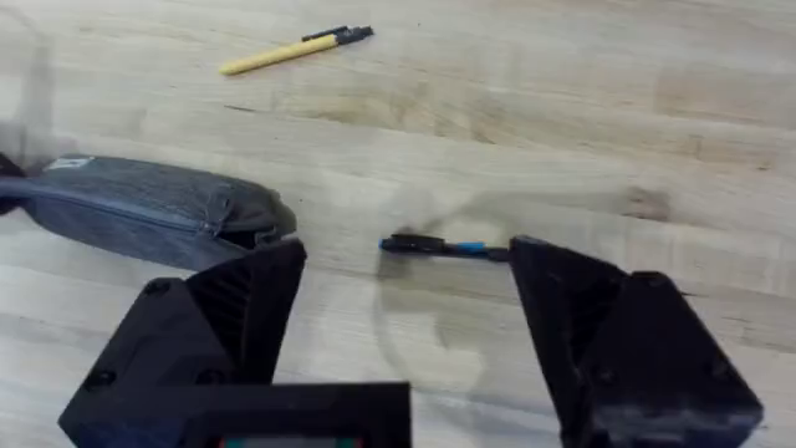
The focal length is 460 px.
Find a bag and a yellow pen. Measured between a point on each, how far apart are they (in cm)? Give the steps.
Bag: at (169, 215), depth ≈ 33.0 cm
Yellow pen: at (321, 41), depth ≈ 40.6 cm
Difference across the image ≈ 18.3 cm
Depth difference = 40.6 - 33.0 = 7.6 cm
Straight-line distance = √(difference across the image² + depth difference²) = √(18.3² + 7.6²) = 19.8 cm
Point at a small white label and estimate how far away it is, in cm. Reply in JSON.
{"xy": [62, 163], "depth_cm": 38.4}
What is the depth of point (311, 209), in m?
0.411
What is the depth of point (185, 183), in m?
0.365
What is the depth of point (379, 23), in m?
0.410
